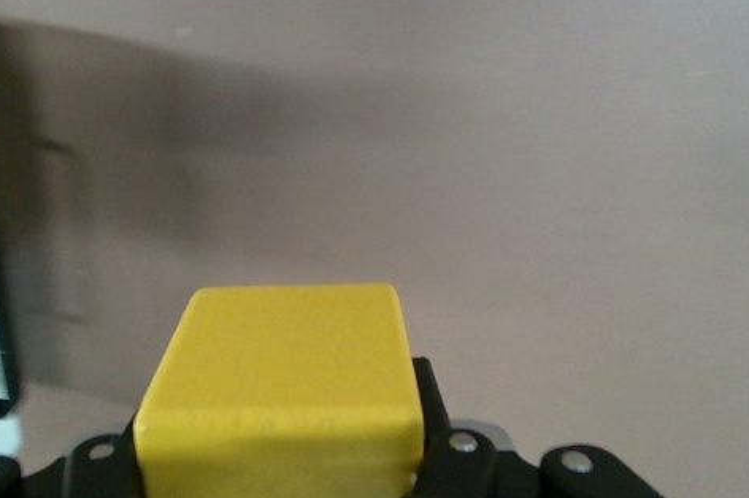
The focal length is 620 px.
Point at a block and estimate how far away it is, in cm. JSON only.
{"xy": [280, 421], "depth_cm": 10.6}
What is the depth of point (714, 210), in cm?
35.4
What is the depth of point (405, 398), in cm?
11.0
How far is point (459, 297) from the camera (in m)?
0.424
